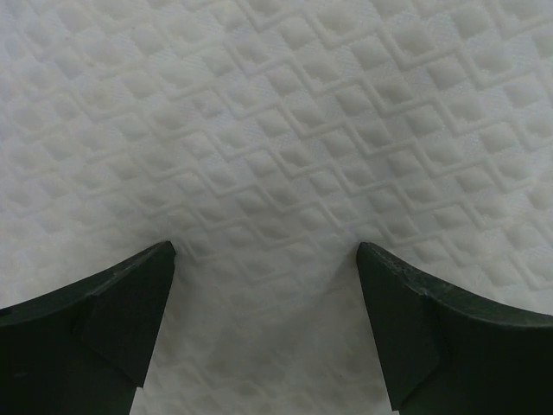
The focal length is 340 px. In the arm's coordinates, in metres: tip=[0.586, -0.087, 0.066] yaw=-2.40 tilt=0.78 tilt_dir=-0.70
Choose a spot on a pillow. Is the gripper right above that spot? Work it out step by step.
Pillow: at (276, 130)
Spot straight below the gripper: (265, 249)
Error right in the image ≈ 0.006 m
Error up in the image ≈ 0.050 m
Image right, in the arm's axes = (cos(yaw), sin(yaw)) = (cos(-2.40), sin(-2.40)) = (-0.737, -0.675)
Image up, in the arm's axes = (-sin(yaw), cos(yaw)) = (0.675, -0.737)
Move = error right × image right + error up × image up = 0.006 × (-0.737, -0.675) + 0.050 × (0.675, -0.737) = (0.029, -0.041) m
Target = tip + move = (0.586, -0.087) + (0.029, -0.041) = (0.615, -0.128) m
Length of the move = √(0.029² + (-0.041)²) = 0.050 m
Lined up (within 0.02 m)? 0.050 ≥ 0.02, so no
